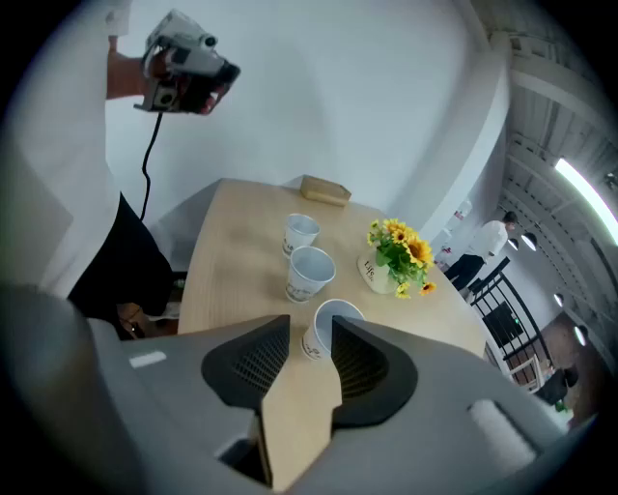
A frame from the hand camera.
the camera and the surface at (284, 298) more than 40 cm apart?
Nope

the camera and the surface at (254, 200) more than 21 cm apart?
Yep

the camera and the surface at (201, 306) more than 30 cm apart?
Nope

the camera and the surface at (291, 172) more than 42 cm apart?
Yep

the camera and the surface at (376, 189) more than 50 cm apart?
Yep

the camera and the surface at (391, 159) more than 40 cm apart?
Yep

